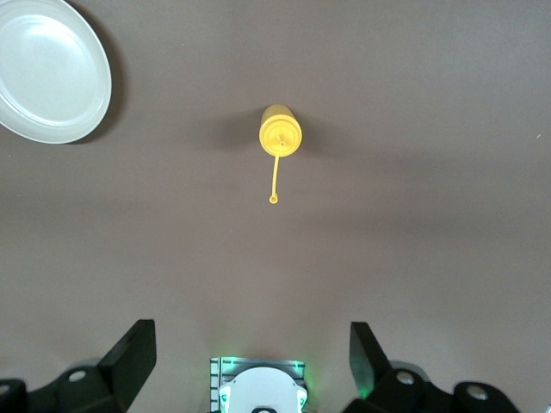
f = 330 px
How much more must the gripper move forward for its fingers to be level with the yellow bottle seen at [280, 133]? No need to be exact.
About 21 cm.
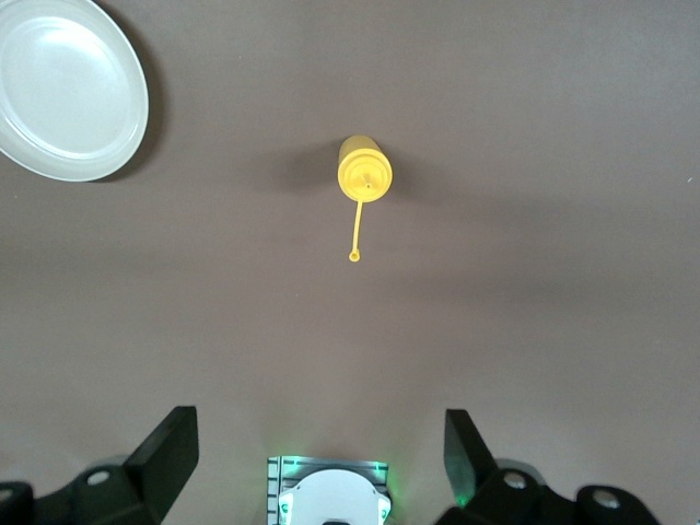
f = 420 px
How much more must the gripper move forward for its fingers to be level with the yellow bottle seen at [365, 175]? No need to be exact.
About 21 cm.
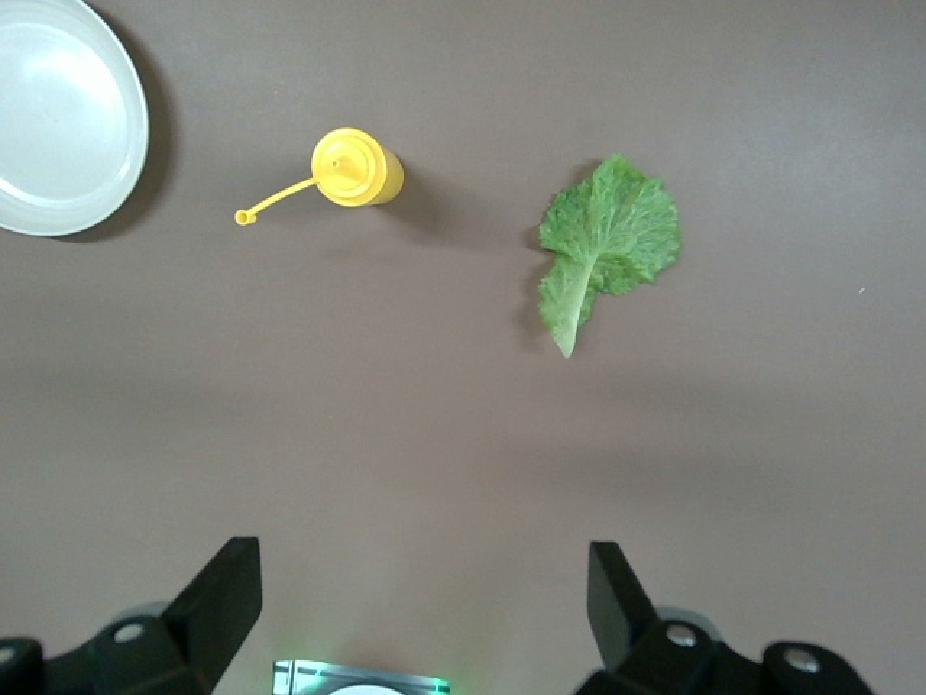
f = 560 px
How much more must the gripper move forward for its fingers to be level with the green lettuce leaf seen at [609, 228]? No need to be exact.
About 34 cm.
